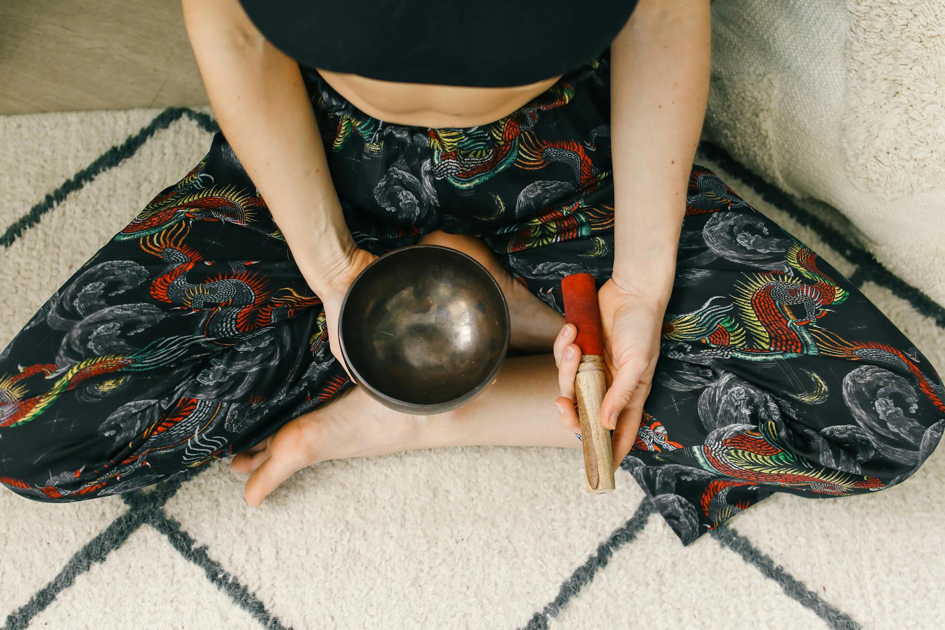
How far away from the viewer does the mallet at pixel (590, 379) sit? Report lengths in cm. Tell me briefly.
Its depth is about 76.5 cm.

Report the point-to-point distance between the tibetan singing bowl at pixel (424, 328) and the mallet at pixel (590, 379). Report lengths in cm. Tell me briefly.
It's about 15.0 cm.

I'd like the distance from the camera to the tibetan singing bowl at pixel (424, 328). Report lengths in cm. Tell me briefly.
Roughly 82.6 cm.

camera to point (739, 285) distance pls
Report lengths in cm. Tell me briefly.
Point (739, 285) sits about 84.6 cm away.

I want to know how far point (80, 535) is from the camera. Report lengths in cm. Tell me briefly.
I'd say 95.0 cm.

What depth does the camera see point (864, 18) at? Report lengths in cm. Tell me briefly.
I'd estimate 89.5 cm.

Distance from point (739, 285) to point (692, 299)? Report lengths in cm. Tell me briefly.
Around 4.1 cm.

